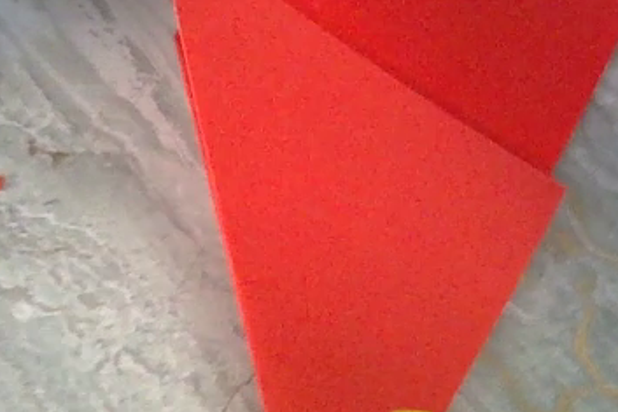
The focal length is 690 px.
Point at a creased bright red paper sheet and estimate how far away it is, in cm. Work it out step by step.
Location: (382, 228)
Endpoints: (232, 267), (559, 189)
Span in the image = √((559 - 232)² + (267 - 189)²) = 336 px
Actual span ≈ 6.9 cm
Distance = focal length · actual span / span in the image = 690 · 6.9 / 336 = 14.2 cm
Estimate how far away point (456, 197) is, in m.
0.14
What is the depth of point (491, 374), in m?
0.14
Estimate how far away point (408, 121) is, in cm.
13.5
